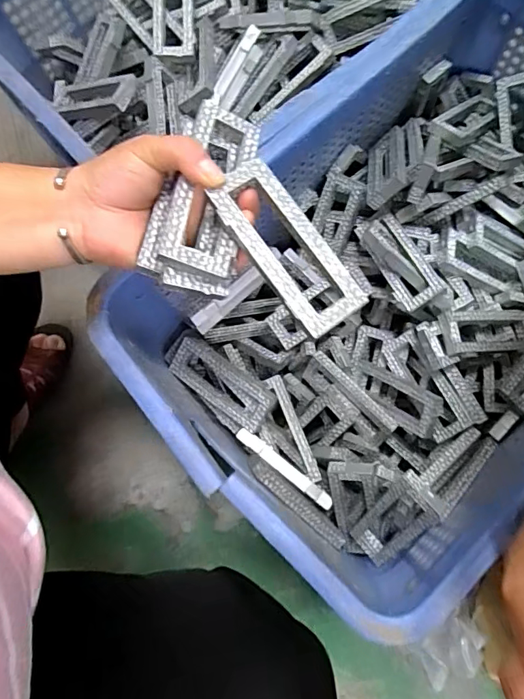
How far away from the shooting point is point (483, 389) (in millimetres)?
485

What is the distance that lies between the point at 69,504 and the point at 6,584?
0.433 meters

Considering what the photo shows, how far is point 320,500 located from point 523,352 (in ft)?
0.824

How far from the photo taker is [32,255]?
0.990 ft

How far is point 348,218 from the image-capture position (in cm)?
48.9

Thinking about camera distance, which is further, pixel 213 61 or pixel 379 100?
pixel 213 61

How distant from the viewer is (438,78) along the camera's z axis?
0.499 m

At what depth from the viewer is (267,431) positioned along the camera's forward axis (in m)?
0.501

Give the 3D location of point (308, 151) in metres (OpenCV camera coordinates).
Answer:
(0.045, -0.188, 0.440)

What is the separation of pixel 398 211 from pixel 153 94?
11.81 inches

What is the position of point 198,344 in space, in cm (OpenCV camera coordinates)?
(-6.2, -0.6, 49.4)

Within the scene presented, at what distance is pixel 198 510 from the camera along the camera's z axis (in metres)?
0.624

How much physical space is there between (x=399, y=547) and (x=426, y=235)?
1.032ft

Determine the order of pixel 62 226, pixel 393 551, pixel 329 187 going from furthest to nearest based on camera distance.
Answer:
pixel 329 187
pixel 393 551
pixel 62 226

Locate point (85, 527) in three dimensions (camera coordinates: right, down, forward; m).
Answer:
(-0.217, 0.220, 0.640)

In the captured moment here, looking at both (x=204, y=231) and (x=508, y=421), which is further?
(x=508, y=421)

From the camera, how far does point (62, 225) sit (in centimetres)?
29.4

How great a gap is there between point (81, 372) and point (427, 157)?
0.515 metres

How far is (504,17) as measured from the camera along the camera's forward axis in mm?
456

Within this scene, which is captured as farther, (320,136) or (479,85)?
(479,85)

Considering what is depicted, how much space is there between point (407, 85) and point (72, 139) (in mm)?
337

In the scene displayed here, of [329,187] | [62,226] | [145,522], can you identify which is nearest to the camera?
[62,226]

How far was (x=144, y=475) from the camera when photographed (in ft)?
2.105
